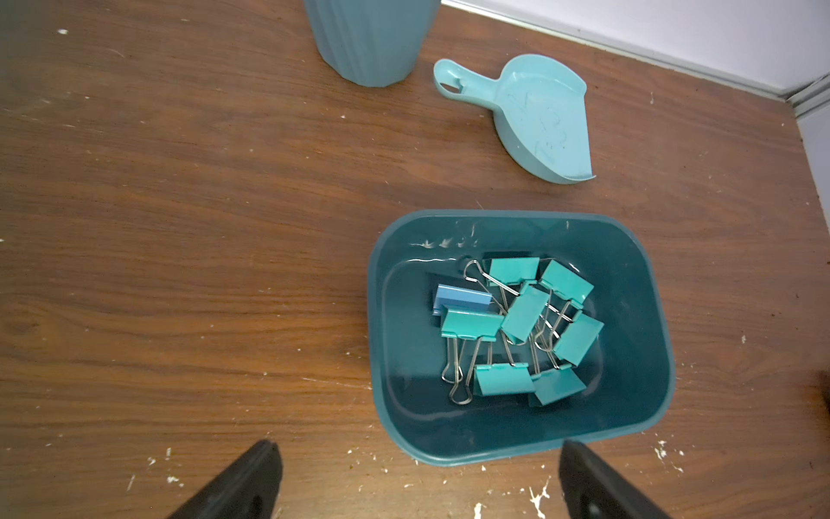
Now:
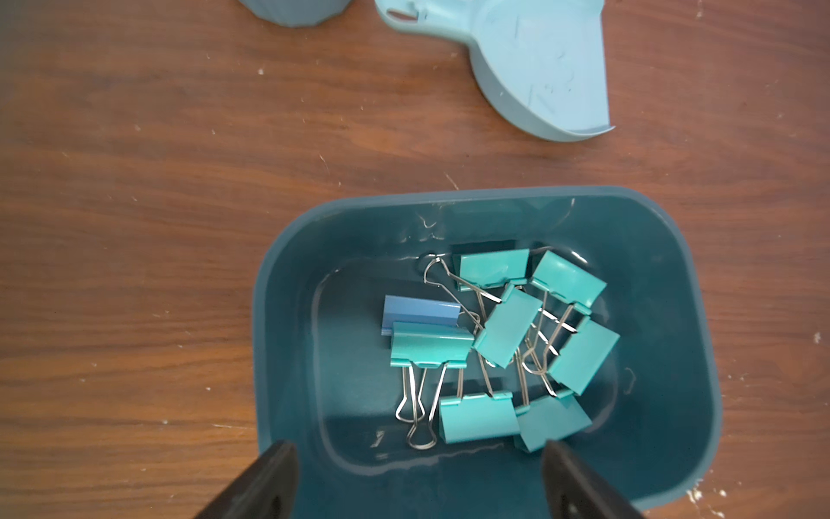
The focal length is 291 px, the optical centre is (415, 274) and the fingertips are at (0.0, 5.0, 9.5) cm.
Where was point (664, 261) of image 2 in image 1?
[634, 273]
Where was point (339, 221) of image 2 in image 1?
[413, 226]
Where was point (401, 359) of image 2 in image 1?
[449, 332]
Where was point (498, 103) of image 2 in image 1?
[514, 153]
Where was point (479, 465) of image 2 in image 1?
[505, 416]
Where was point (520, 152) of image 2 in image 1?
[529, 189]
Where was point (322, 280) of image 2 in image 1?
[390, 272]
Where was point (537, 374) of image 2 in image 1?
[545, 351]
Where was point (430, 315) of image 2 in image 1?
[470, 301]
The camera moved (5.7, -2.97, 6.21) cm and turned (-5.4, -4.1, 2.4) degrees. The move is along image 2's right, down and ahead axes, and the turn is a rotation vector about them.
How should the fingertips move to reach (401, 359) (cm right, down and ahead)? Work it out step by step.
In image 1: (449, 332)
Lens distortion: small
With the camera's turn undone = (449, 332) rotated by (5.4, 4.1, -2.4) degrees = (472, 303)
Disparity in x = 472 − 401 = 71 px
Pixels from centre = 472 − 415 = 57 px
Depth = (focal length × move right − pixels from centre × move ahead) ÷ disparity = (291 × 5.7 − 57 × 6.21) ÷ 71 = (1658.7 − 353.97) ÷ 71 = 1304.73 ÷ 71 = 18.4 cm
Right of the camera ≈ -0.9 cm
Down from the camera ≈ 5.0 cm
Offset = (right, down, depth) − fingertips = (-0.9, 5.0, 18.4) − (0.0, 5.0, 9.5) = (-0.9, 0.0, 8.9) cm
Between the fingers? no
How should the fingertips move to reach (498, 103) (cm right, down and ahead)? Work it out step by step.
In image 1: (514, 153)
Lens distortion: small
With the camera's turn undone = (514, 153) rotated by (5.4, 4.1, -2.4) degrees = (537, 111)
Disparity in x = 537 − 498 = 39 px
Pixels from centre = 537 − 415 = 122 px
Depth = (focal length × move right − pixels from centre × move ahead) ÷ disparity = (291 × 5.7 − 122 × 6.21) ÷ 39 = (1658.7 − 757.62) ÷ 39 = 901.08 ÷ 39 = 23.1 cm
Right of the camera ≈ 6.6 cm
Down from the camera ≈ -12.7 cm
Offset = (right, down, depth) − fingertips = (6.6, -12.7, 23.1) − (0.0, 5.0, 9.5) = (6.6, -17.7, 13.6) cm
Between the fingers? no
